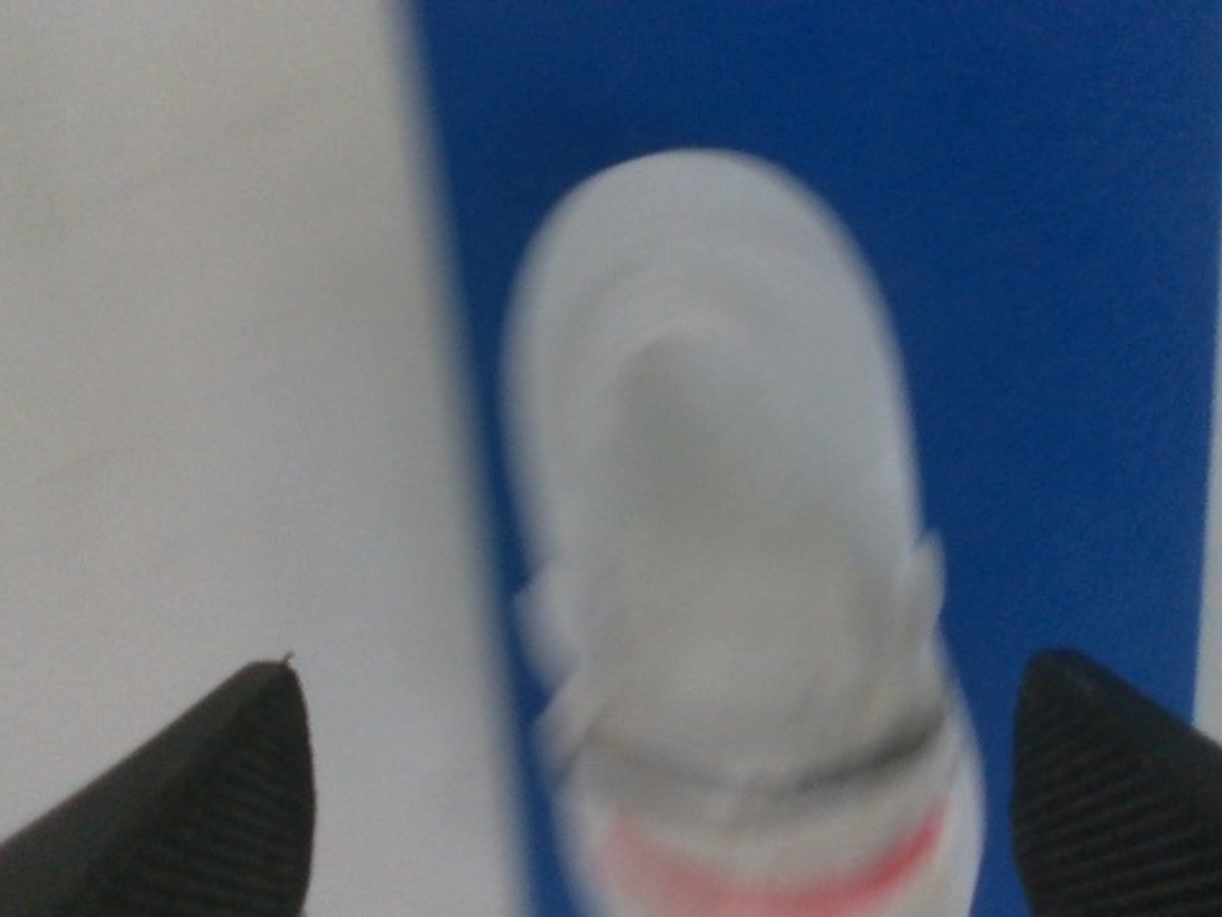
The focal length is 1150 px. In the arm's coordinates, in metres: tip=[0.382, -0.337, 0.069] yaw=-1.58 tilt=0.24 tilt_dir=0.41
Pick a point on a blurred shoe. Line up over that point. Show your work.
Blurred shoe: pixel (726, 510)
Where the gripper would land: (688, 623)
Gap right in the picture: about 0.006 m
Gap up in the picture: about 0.016 m
Picture right, in the arm's axes = (cos(yaw), sin(yaw)) = (cos(-1.58), sin(-1.58)) = (-0.009, -1.000)
Picture up, in the arm's axes = (-sin(yaw), cos(yaw)) = (1.000, -0.009)
Move = gap right * picture right + gap up * picture up = 0.006 * (-0.009, -1.000) + 0.016 * (1.000, -0.009) = (0.016, -0.006) m
Target = tip + move = (0.382, -0.337) + (0.016, -0.006) = (0.398, -0.343) m
Length of the move = sqrt(0.016^2 + (-0.006)^2) = 0.017 m
Already lined up (within 0.02 m)? 0.017 < 0.02, so yes
